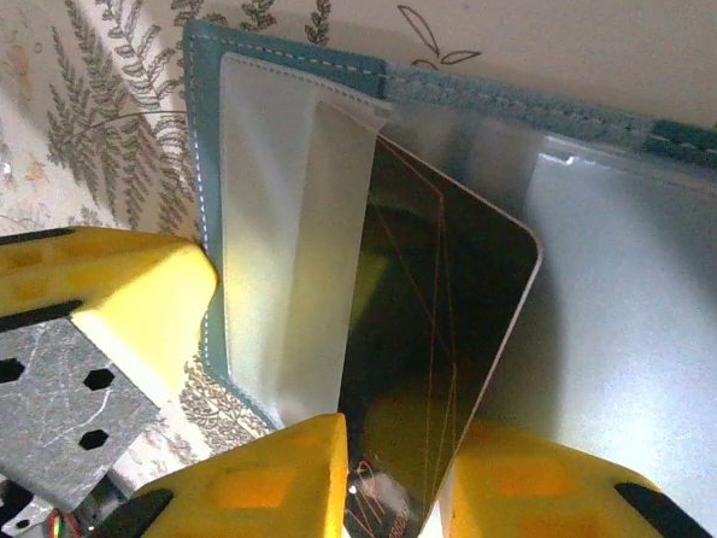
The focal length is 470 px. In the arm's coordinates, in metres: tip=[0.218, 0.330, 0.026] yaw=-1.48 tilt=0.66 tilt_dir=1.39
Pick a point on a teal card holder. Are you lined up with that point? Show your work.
Teal card holder: at (204, 112)
Where the gripper would land, going straight down: (391, 436)
Offset right in the picture ≈ -0.060 m
Offset up in the picture ≈ 0.064 m
Picture right, in the arm's axes = (cos(yaw), sin(yaw)) = (cos(-1.48), sin(-1.48)) = (0.091, -0.996)
Picture up, in the arm's axes = (-sin(yaw), cos(yaw)) = (0.996, 0.091)
Move = offset right * picture right + offset up * picture up = -0.060 * (0.091, -0.996) + 0.064 * (0.996, 0.091) = (0.058, 0.066) m
Target = tip + move = (0.218, 0.330) + (0.058, 0.066) = (0.276, 0.396) m
Length of the move = sqrt(0.058^2 + 0.066^2) = 0.088 m
Lined up (within 0.02 m)? 0.088 >= 0.02, so no
